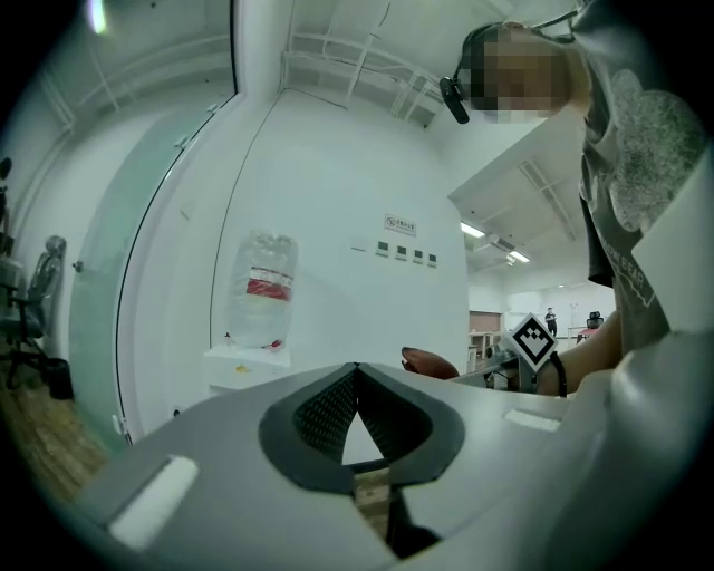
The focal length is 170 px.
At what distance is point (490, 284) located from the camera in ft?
14.756

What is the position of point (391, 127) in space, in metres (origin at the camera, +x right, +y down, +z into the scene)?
(0.348, -1.554, 1.324)

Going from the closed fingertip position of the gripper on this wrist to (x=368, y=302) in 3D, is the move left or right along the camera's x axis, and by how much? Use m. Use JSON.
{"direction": "right", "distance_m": 0.060}

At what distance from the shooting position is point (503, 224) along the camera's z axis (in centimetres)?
308.7

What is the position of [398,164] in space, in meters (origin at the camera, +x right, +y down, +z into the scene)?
(0.353, -0.981, 1.215)

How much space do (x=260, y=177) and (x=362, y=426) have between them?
5.141ft

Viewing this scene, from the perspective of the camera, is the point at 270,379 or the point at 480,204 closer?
the point at 270,379

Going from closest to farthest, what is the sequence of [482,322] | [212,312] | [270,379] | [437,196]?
[270,379] → [212,312] → [437,196] → [482,322]

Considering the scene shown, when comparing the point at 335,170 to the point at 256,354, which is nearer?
the point at 256,354

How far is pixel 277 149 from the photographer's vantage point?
91.3 cm

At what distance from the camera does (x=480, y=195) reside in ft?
8.310

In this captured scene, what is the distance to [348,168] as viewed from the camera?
1.050 metres

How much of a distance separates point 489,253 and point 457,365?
376.4 cm

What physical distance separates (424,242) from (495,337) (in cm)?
519.7

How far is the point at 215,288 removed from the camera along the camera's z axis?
2.248 ft

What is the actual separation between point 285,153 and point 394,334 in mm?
1366

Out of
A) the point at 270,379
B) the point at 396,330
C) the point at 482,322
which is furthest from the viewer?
the point at 482,322

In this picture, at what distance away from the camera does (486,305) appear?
169.68 inches

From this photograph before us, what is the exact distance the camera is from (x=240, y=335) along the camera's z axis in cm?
51.0

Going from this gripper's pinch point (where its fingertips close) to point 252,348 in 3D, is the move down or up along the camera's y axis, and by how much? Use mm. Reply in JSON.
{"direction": "down", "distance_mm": 186}

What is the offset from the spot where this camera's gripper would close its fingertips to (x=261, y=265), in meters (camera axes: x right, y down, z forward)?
(-0.346, -0.112, 0.446)

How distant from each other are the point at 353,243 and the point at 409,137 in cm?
144.8

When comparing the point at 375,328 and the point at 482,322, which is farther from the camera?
the point at 482,322

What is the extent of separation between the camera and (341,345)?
0.843m

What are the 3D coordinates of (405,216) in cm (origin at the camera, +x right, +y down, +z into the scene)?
(34.5, -46.0, 111.6)

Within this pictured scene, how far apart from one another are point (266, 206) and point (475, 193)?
1.678 metres

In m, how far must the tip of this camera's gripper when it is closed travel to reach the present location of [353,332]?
0.792
